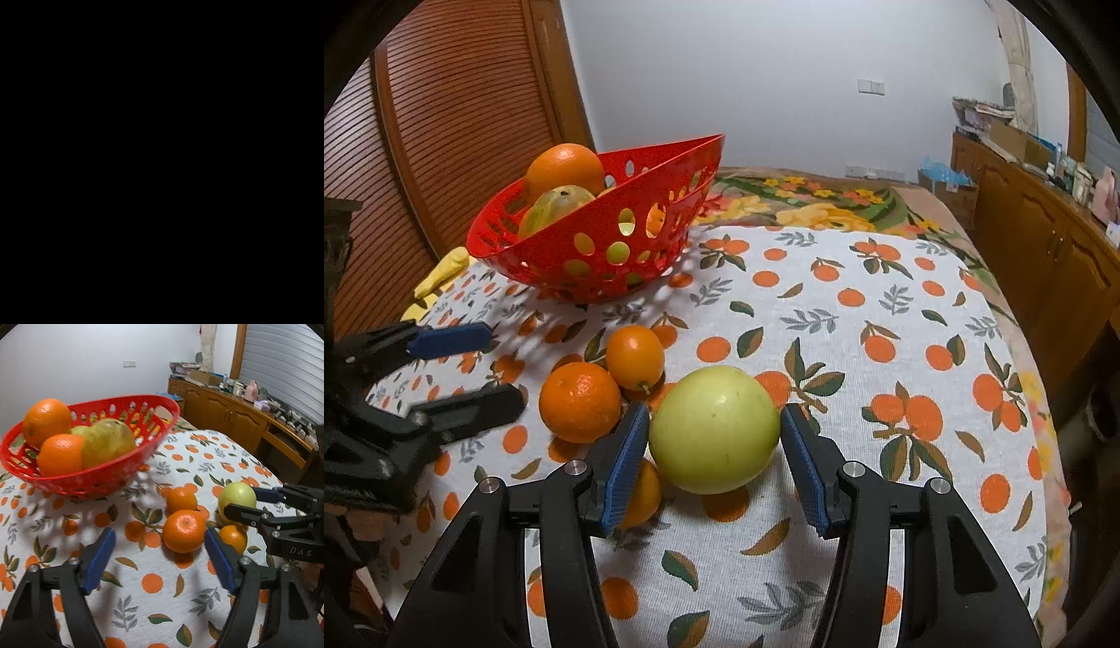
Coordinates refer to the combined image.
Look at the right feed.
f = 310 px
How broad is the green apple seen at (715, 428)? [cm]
It measures about 5.0 cm.
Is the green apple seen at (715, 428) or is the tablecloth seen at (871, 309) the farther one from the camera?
The tablecloth is more distant.
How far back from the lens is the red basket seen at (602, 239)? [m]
Its depth is about 0.161 m.
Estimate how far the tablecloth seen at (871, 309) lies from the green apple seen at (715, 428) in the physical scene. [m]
Looks like 0.150 m.
